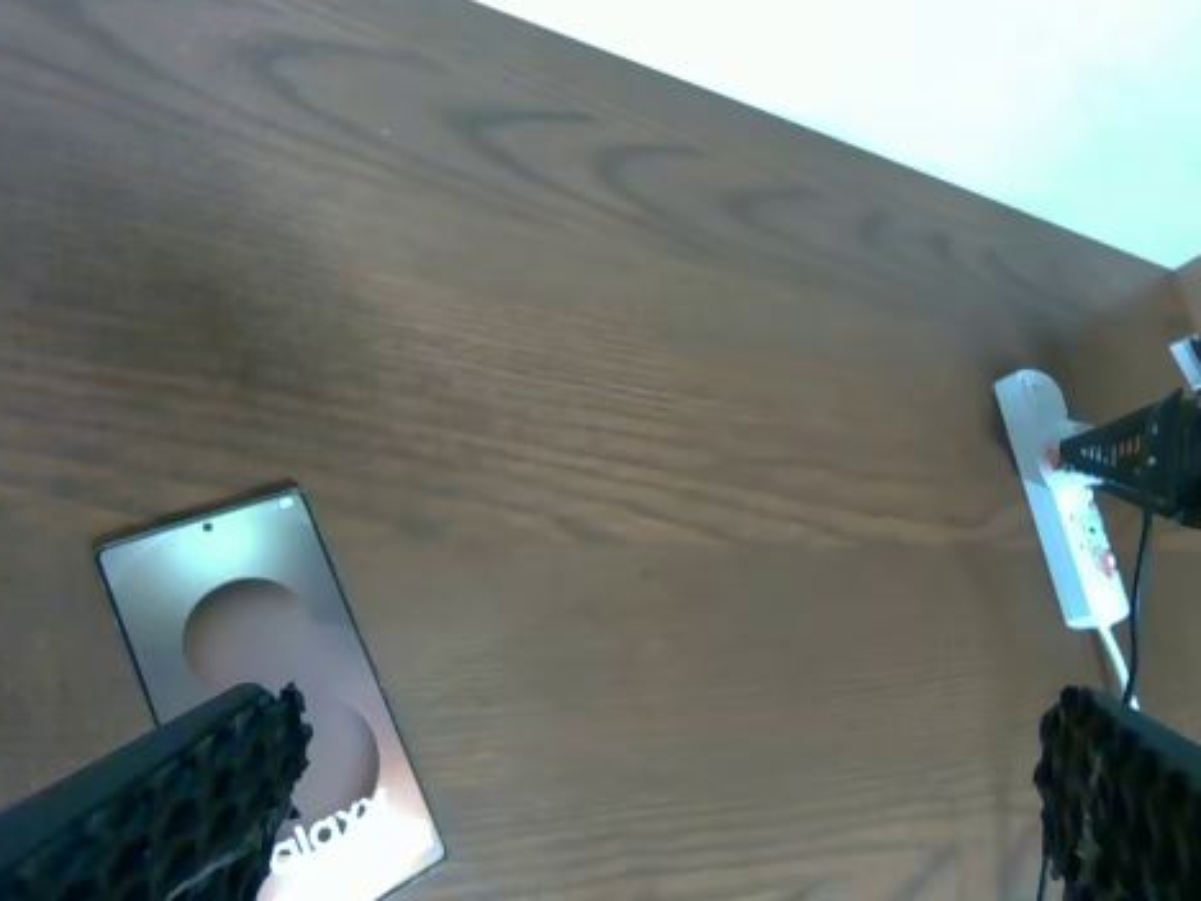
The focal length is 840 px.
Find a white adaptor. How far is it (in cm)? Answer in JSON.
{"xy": [1073, 540], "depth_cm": 62.5}
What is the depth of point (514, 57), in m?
0.523
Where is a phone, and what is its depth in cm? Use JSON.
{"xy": [219, 576], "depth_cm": 31.9}
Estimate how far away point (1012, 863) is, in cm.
50.5
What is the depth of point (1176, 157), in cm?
80.2
